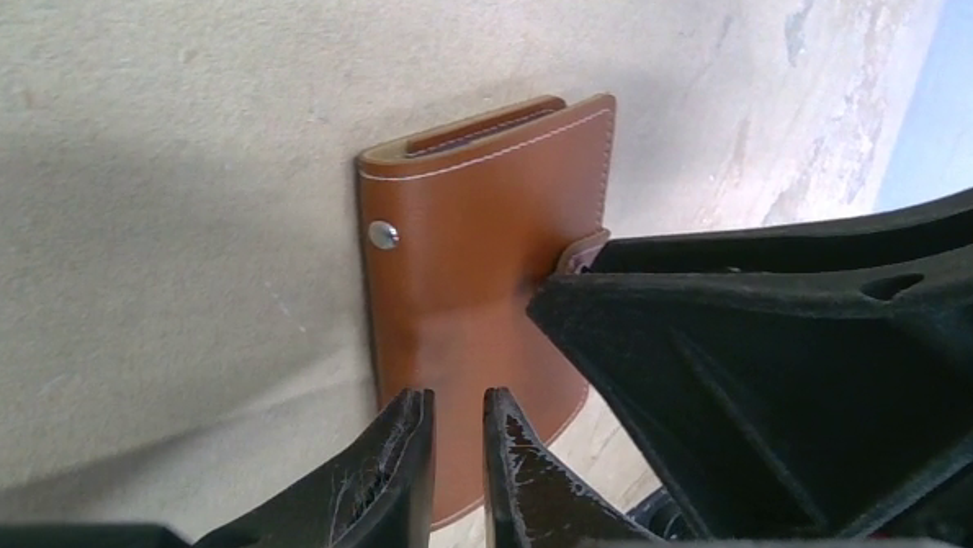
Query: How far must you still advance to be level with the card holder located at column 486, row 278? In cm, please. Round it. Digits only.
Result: 3
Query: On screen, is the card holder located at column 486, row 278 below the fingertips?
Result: no
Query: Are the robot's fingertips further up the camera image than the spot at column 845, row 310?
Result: no
